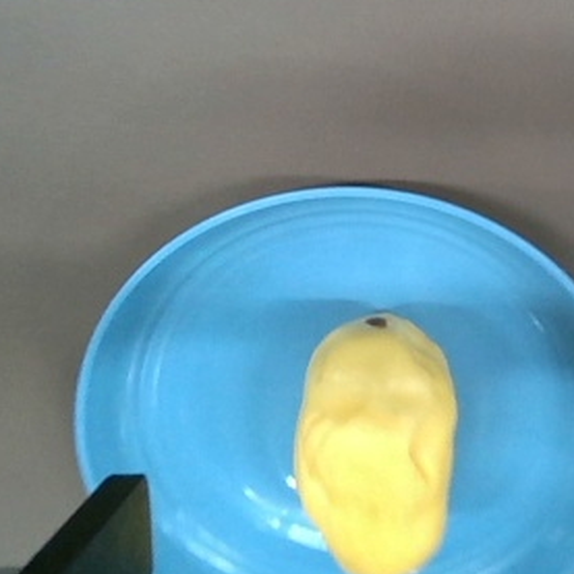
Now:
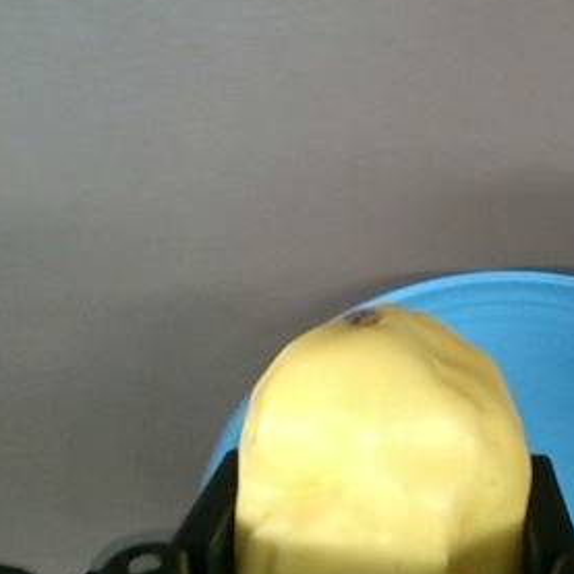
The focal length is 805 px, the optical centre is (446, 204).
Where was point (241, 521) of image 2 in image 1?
moved
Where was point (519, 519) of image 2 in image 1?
moved
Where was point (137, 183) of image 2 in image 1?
[31, 66]
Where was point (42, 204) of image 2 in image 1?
out of view
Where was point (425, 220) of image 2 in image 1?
[310, 129]
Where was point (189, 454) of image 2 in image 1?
[78, 321]
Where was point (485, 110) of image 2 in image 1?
[374, 31]
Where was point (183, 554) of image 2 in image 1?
on the gripper
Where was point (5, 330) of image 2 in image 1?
out of view
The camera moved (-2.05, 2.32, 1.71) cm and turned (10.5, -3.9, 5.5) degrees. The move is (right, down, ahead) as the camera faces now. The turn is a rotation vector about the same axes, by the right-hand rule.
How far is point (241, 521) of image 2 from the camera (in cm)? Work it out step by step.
In image 1: it moved, so can't triangulate
Estimated depth ≈ 13.3 cm
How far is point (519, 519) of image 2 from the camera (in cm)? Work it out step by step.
In image 1: it moved, so can't triangulate
Estimated depth ≈ 13.4 cm
